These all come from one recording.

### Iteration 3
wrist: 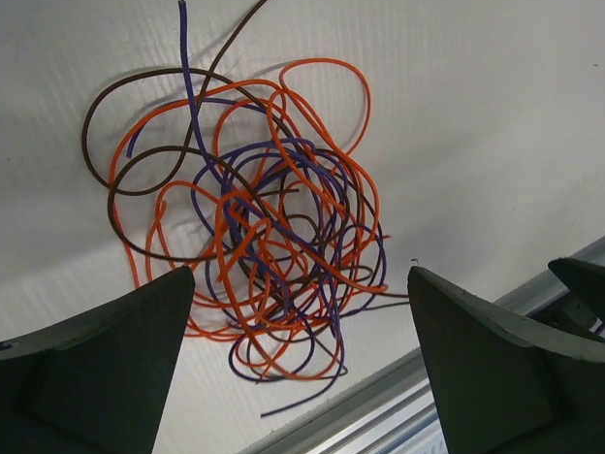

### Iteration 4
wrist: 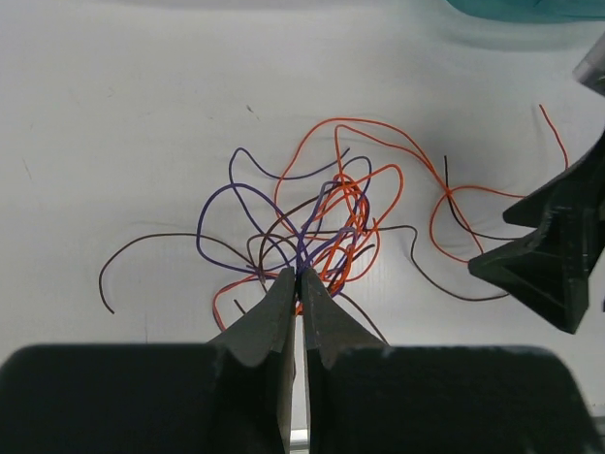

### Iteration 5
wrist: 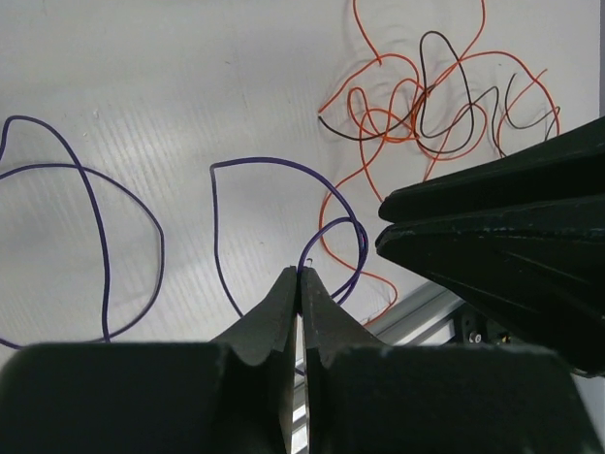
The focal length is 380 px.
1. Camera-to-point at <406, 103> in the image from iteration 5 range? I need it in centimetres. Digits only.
32.4
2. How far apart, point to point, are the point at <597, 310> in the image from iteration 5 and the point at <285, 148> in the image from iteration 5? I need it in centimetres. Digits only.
20.4
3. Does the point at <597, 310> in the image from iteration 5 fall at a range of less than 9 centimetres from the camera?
no
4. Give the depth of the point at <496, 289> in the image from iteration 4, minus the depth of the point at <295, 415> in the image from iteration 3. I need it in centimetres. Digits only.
8.4
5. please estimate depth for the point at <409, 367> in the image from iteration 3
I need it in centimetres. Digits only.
31.3
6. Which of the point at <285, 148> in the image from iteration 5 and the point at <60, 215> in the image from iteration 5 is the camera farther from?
point at <285, 148> in the image from iteration 5
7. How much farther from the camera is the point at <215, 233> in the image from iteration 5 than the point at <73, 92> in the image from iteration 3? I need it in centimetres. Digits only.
11.1
